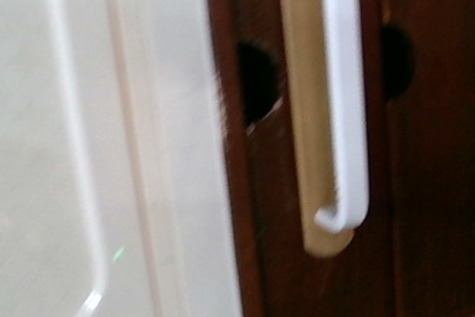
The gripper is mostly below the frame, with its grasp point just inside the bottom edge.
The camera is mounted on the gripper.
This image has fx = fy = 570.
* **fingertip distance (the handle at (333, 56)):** 12.3 cm
